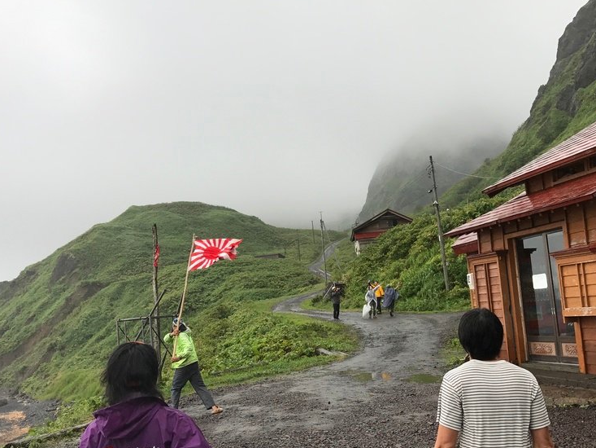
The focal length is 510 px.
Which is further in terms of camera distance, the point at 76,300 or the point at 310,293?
the point at 76,300

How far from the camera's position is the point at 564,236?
979 cm

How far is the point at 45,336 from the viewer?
56.8 meters

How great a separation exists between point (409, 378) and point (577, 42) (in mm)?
79044

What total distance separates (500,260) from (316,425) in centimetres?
610

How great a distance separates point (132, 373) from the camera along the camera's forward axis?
8.67 ft

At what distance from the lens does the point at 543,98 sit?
70693 millimetres

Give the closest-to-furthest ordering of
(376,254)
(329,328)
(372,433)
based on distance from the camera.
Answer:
1. (372,433)
2. (329,328)
3. (376,254)

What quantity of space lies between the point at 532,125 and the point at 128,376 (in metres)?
75.2

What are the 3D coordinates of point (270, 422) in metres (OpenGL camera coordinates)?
(-0.52, -3.75, -9.45)

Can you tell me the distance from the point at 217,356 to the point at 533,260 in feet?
52.8

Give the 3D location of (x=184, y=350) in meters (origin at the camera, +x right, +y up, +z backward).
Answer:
(-2.27, -2.53, -10.06)

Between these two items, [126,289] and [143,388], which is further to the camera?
[126,289]

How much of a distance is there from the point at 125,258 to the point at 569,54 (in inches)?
2863

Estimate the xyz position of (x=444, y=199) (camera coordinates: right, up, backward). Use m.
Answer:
(21.23, 3.41, -73.05)

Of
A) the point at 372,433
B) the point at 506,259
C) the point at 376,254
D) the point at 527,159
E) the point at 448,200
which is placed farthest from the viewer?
the point at 448,200

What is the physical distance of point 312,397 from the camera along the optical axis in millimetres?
11486

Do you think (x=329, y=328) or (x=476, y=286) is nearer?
(x=476, y=286)

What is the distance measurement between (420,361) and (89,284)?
194 feet

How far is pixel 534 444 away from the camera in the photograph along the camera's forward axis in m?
2.76

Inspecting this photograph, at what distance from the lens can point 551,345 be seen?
10772mm

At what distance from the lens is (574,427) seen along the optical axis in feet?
23.1

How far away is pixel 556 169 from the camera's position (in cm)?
1110
